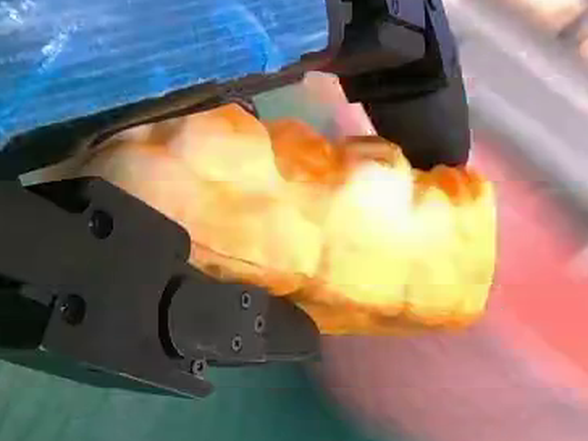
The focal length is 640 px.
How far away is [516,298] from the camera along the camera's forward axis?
344mm

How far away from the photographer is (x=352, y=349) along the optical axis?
0.752 feet

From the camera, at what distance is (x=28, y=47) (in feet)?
0.18

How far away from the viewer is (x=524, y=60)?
36.40 inches

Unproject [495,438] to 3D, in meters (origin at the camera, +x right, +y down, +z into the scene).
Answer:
(0.072, 0.078, 0.220)

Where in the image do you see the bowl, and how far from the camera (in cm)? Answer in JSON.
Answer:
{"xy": [524, 362], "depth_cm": 19.0}

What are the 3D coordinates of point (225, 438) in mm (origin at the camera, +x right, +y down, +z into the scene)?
(-26, 84, 244)

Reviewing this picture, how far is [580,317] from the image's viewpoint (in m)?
0.32

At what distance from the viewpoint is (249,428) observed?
0.25 m

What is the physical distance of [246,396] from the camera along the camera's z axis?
0.26 metres

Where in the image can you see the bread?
(331, 225)

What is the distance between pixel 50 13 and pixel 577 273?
342 millimetres

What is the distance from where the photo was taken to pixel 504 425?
8.36 inches
